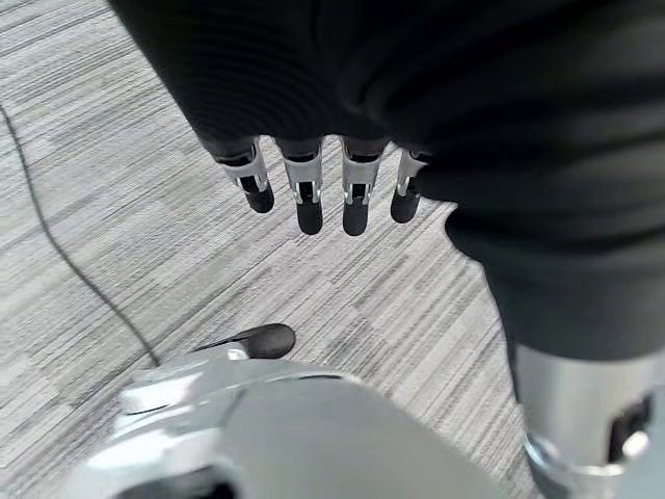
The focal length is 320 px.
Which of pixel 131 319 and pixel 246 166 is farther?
pixel 131 319

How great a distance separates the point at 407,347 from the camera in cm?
60.3

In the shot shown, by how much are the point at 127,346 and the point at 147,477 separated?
1.411 feet

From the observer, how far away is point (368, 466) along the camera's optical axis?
128 mm

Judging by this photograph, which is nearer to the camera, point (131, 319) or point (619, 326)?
point (619, 326)

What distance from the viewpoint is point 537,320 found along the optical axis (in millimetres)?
75

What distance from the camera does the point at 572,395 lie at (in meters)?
0.088

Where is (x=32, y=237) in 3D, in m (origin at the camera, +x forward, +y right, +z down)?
(0.487, -0.462, -0.047)

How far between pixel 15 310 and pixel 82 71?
0.425 meters

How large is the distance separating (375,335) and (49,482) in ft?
1.674

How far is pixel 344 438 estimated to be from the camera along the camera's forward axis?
0.141 metres

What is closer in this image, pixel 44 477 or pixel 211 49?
pixel 211 49

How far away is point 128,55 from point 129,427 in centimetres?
70.0

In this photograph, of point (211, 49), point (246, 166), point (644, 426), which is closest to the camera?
point (211, 49)

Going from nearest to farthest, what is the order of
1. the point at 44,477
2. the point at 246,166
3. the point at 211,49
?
the point at 211,49 < the point at 246,166 < the point at 44,477

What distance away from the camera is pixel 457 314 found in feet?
2.125

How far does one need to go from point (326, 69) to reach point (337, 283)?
21.35 inches

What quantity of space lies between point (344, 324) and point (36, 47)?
734 mm

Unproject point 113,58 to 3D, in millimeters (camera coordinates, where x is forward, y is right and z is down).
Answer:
(591, -413, -385)

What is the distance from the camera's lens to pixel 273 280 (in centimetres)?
57.0

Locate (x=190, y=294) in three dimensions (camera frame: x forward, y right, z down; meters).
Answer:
(0.528, -0.242, 0.042)

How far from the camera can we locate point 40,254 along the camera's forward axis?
0.485 metres

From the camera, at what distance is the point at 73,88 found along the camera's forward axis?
0.560m
